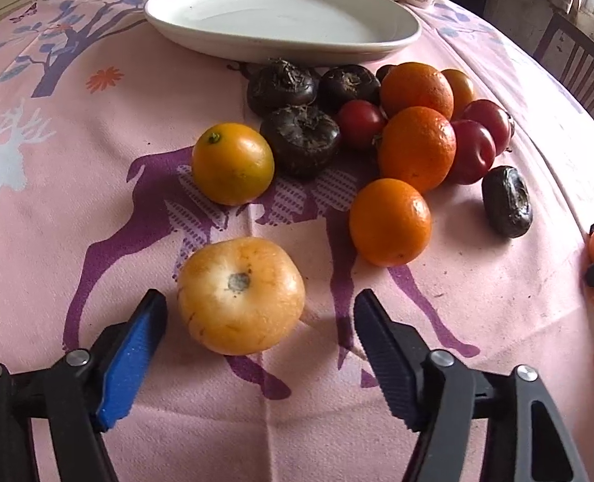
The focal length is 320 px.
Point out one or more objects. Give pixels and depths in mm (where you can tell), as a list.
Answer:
- pale yellow-orange fruit [240,293]: 96 mm
- empty white oval plate [283,16]: 266 mm
- wooden chair [584,77]

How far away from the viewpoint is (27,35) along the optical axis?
0.234 m

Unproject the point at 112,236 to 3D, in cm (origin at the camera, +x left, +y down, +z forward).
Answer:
(8.5, -0.1, 13.0)

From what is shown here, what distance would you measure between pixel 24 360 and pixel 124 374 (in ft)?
0.234

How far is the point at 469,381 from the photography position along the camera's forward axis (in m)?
0.068

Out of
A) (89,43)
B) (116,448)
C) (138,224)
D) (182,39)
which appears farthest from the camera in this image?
(89,43)

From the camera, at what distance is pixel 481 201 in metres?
0.174

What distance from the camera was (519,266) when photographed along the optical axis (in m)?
0.152

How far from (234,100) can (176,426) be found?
184 millimetres

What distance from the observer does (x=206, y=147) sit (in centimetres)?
12.3

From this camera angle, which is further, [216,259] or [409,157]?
[409,157]

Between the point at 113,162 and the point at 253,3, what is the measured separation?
26.7 centimetres

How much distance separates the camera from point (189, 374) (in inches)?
4.22

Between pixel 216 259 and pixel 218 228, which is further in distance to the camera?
pixel 218 228

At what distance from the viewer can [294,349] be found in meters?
0.119

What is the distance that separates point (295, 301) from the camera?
3.98 inches

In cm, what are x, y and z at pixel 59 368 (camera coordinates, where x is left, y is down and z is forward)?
(6.0, 3.5, 6.1)
